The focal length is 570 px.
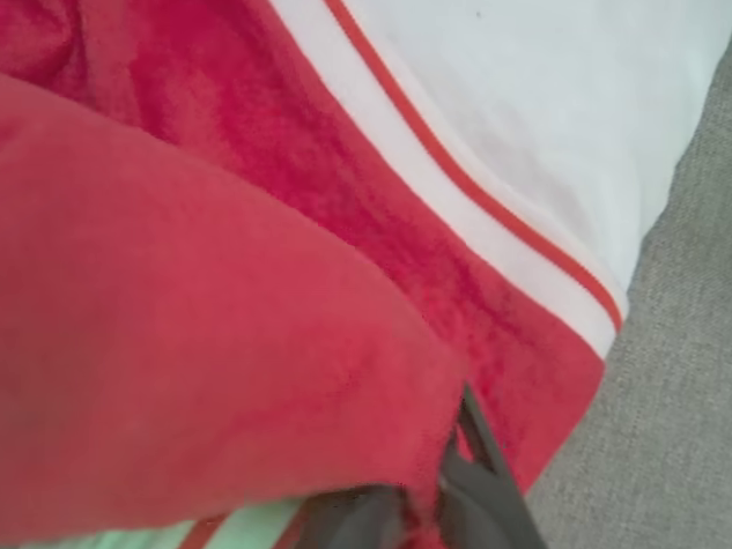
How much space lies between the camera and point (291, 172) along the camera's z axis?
0.481ft

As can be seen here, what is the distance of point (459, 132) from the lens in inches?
5.93

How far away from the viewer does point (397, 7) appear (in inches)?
6.12

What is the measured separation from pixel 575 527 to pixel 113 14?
173mm

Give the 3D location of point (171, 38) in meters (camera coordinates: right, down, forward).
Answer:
(-0.049, -0.060, 0.151)

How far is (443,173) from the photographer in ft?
0.484

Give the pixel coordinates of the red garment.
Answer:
(37,332)

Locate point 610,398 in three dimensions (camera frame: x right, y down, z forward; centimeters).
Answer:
(6.6, 3.4, 14.9)

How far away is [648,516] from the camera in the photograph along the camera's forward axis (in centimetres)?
14.7

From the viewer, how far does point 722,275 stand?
0.522 ft

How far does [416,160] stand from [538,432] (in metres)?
0.077

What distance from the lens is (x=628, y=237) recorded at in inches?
6.09

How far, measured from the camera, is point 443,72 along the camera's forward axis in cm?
15.3

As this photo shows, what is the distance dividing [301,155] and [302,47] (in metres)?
0.027

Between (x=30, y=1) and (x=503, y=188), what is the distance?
124 mm
